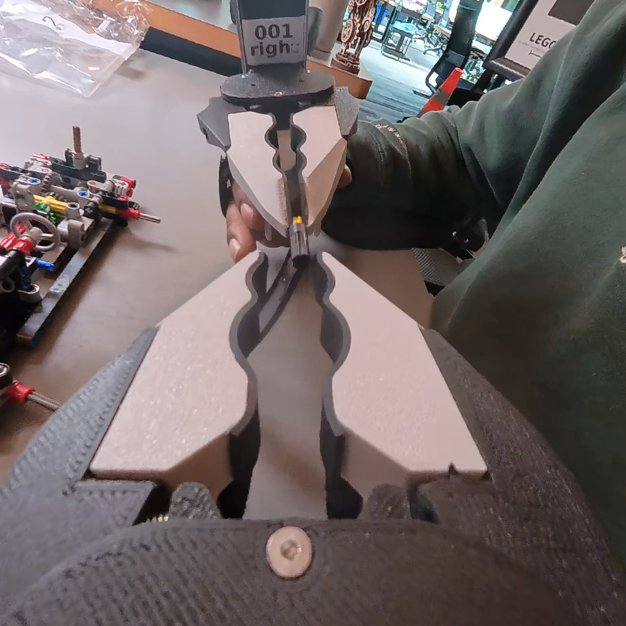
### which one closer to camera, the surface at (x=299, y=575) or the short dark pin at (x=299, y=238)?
the surface at (x=299, y=575)

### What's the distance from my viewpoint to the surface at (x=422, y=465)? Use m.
roughly 0.068 meters

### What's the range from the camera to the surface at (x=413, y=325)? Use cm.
roughly 9.9 centimeters

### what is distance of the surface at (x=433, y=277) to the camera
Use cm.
roughly 40.4 centimeters

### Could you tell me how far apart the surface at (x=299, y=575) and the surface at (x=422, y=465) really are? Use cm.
roughly 2.7 centimeters

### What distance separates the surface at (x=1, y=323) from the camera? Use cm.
roughly 18.6 centimeters

